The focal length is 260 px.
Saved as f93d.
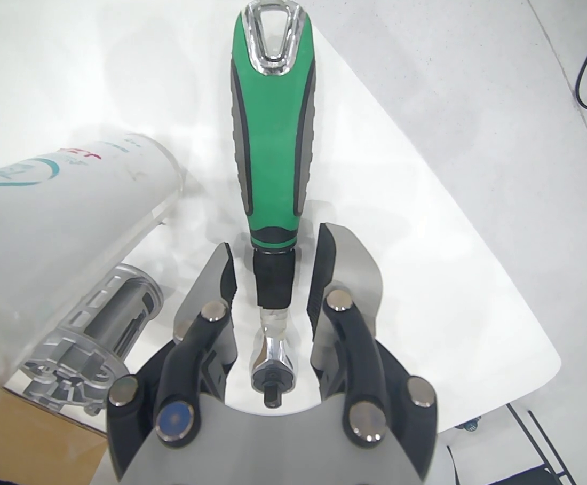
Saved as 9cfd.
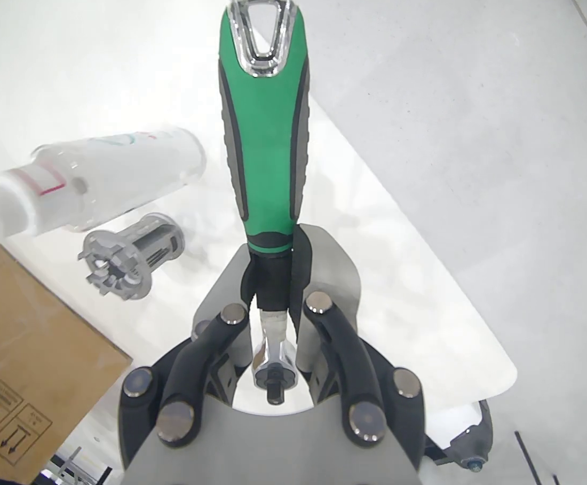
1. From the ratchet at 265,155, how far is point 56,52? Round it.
~8 inches
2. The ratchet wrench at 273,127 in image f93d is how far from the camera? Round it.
~3 inches
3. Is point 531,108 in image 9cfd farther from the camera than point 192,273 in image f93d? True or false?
True
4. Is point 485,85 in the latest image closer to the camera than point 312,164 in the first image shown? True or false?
False
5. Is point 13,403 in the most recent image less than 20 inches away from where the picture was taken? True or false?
True
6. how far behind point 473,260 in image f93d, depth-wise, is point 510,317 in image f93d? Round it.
~1 inch
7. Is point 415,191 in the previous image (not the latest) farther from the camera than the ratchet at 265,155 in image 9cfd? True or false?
True
